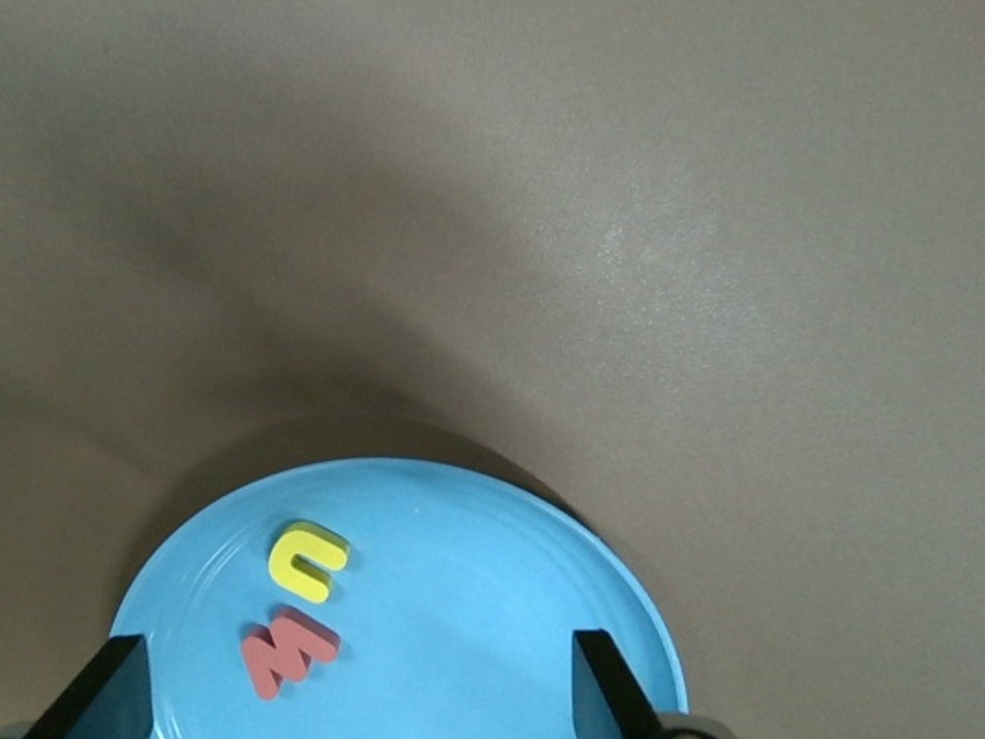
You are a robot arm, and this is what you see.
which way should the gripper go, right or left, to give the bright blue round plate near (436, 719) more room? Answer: Left.
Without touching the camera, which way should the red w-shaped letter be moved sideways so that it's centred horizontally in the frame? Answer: Right.
